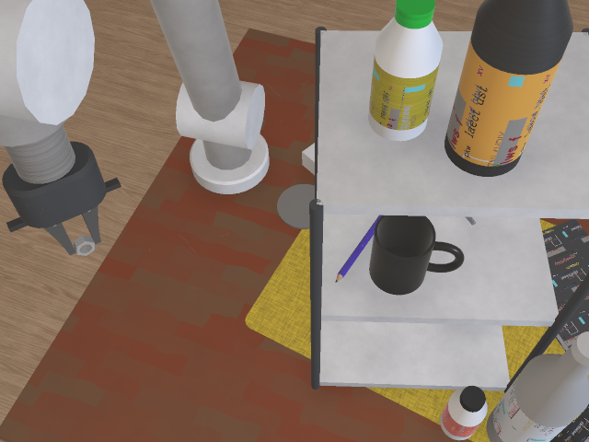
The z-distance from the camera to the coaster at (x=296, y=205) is 111 cm.
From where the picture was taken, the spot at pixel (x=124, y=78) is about 255 cm away.
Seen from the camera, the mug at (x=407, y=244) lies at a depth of 78 cm.
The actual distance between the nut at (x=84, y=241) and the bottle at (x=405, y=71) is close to 38 cm.
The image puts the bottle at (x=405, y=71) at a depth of 53 cm.
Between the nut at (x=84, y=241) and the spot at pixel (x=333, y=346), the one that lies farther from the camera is the spot at pixel (x=333, y=346).
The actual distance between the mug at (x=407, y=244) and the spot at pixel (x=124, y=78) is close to 204 cm.
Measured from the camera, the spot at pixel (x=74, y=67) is 51 cm away.
